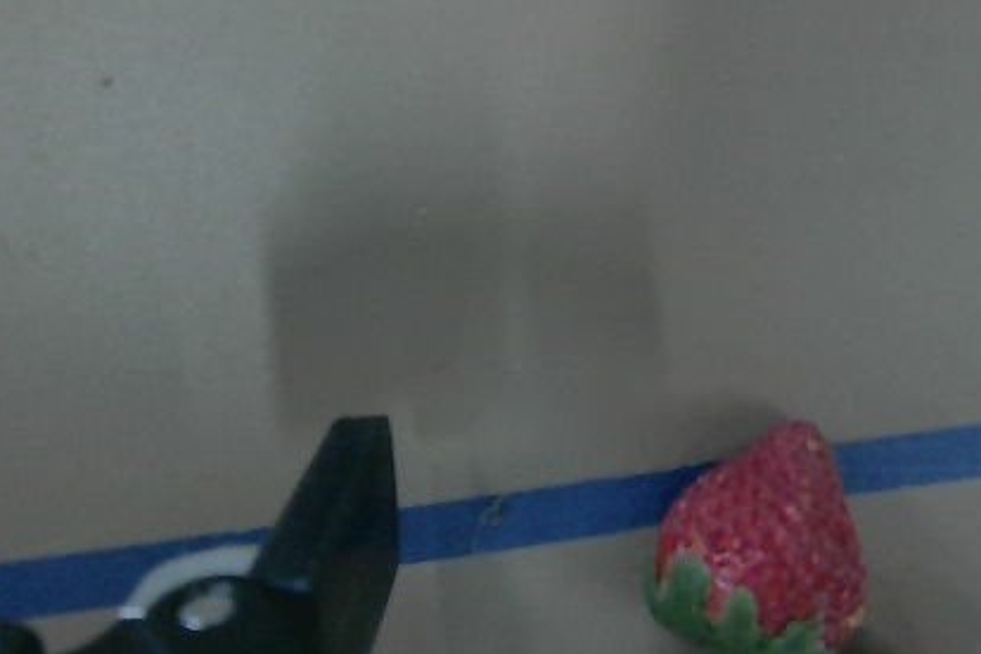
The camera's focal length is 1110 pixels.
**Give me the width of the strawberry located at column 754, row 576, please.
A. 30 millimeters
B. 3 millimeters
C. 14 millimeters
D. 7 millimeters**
A

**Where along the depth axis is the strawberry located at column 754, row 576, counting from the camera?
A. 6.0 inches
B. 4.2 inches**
A

